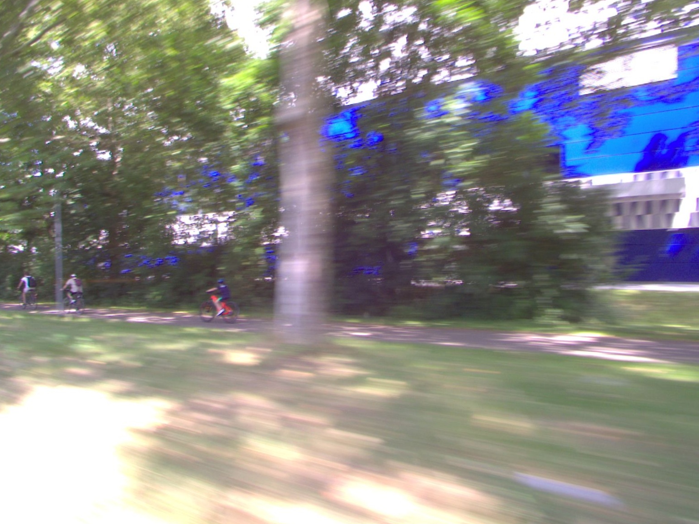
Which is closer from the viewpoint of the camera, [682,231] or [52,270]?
[682,231]

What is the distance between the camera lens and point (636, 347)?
9560 millimetres

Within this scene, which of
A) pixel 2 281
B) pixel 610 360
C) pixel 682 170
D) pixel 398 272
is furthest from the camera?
pixel 2 281

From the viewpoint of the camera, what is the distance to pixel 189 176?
69.7 feet

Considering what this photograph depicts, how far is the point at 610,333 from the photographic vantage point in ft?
38.3

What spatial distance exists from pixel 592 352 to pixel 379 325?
23.0 ft

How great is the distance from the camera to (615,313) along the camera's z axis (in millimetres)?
16565

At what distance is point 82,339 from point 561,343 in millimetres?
10064

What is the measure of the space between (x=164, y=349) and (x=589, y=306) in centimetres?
1537

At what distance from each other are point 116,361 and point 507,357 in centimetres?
633

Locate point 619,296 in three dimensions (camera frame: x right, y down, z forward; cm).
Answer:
(1200, 147, 1965)

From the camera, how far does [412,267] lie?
1671 cm

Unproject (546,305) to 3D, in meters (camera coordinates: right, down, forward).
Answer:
(6.55, 1.38, 14.72)

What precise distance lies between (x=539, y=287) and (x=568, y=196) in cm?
302

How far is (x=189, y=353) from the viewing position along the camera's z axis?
6.72m

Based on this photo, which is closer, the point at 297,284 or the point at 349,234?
the point at 297,284

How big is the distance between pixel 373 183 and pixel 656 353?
381 inches

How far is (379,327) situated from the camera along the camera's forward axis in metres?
14.1

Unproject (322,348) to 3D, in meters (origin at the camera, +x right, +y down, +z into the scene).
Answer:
(-0.38, 1.19, 6.27)

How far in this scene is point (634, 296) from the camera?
765 inches

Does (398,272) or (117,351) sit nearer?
(117,351)

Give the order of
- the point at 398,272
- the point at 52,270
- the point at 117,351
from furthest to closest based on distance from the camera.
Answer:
1. the point at 52,270
2. the point at 398,272
3. the point at 117,351

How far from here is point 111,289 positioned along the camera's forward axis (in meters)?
26.0
